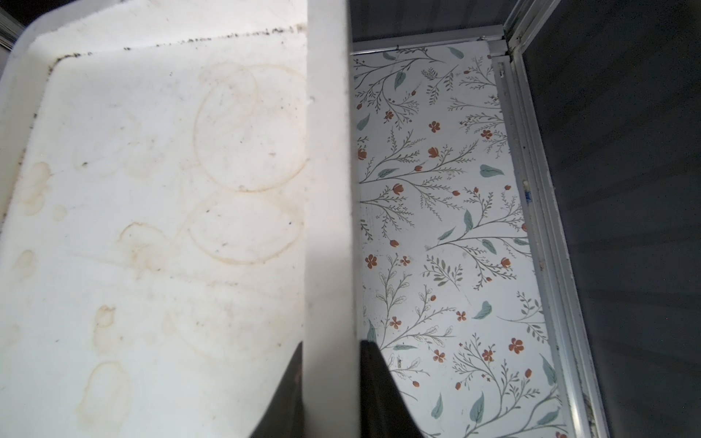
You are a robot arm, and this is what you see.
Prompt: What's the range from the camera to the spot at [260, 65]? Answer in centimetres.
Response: Maybe 12.4 centimetres.

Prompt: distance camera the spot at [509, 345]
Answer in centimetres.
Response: Estimated at 30.5 centimetres.

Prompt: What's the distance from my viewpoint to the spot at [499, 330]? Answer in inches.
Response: Estimated at 12.2 inches.

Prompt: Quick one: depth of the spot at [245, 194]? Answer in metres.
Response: It's 0.113 metres away.

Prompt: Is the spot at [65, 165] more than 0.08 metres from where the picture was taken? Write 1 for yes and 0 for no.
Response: 1

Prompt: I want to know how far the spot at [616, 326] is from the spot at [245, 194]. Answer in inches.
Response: Estimated: 17.6 inches.

